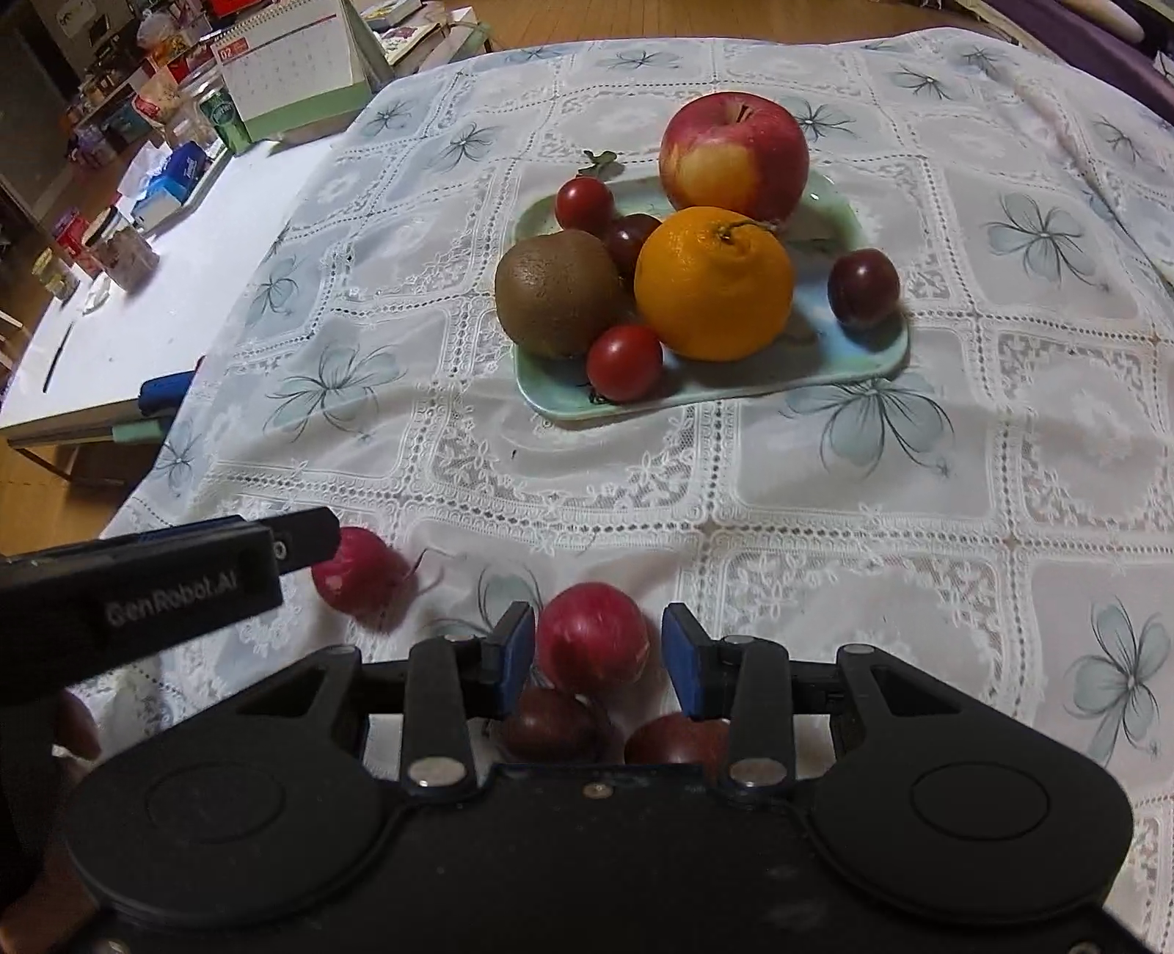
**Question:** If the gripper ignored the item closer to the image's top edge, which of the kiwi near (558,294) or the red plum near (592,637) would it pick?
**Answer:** the red plum

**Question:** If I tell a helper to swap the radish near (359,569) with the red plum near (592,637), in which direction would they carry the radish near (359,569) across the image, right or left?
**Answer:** right

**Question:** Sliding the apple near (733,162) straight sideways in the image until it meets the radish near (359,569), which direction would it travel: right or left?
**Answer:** left

